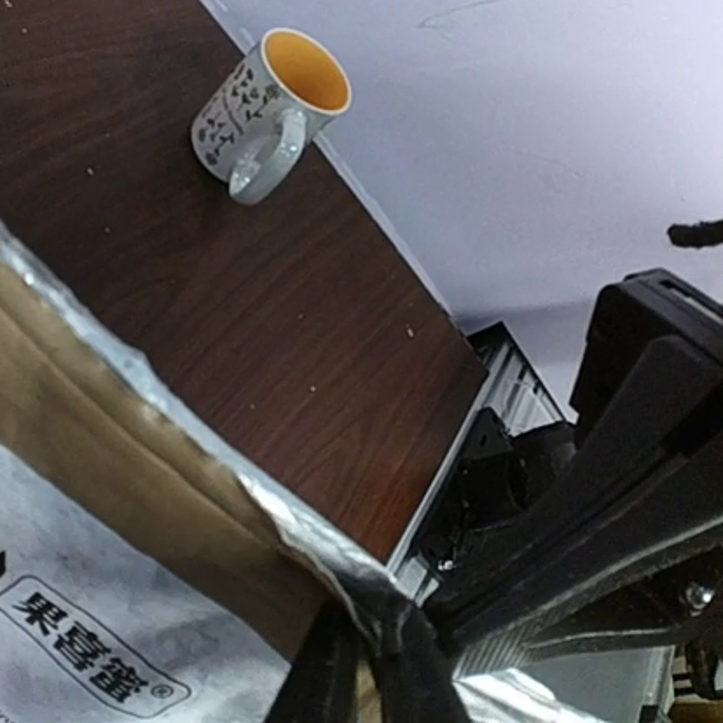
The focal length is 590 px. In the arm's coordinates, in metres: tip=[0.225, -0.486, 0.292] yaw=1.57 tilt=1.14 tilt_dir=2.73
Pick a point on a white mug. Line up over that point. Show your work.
White mug: pixel (271, 110)
Where the gripper would land: (289, 629)
Gap right in the picture ~ 0.051 m, ignoring height (the point only appears left of the landing spot because of the viewpoint)
Gap up in the picture ~ 0.351 m
Picture right, in the arm's axes = (cos(yaw), sin(yaw)) = (cos(1.57), sin(1.57)) = (0.001, 1.000)
Picture up, in the arm's axes = (-sin(yaw), cos(yaw)) = (-1.000, 0.001)
Move = gap right * picture right + gap up * picture up = 0.051 * (0.001, 1.000) + 0.351 * (-1.000, 0.001) = (-0.351, 0.051) m
Target = tip + move = (0.225, -0.486) + (-0.351, 0.051) = (-0.126, -0.435) m
Length of the move = sqrt((-0.351)**2 + 0.051**2) = 0.355 m
Already lined up (within 0.02 m)? 0.355 >= 0.02, so no
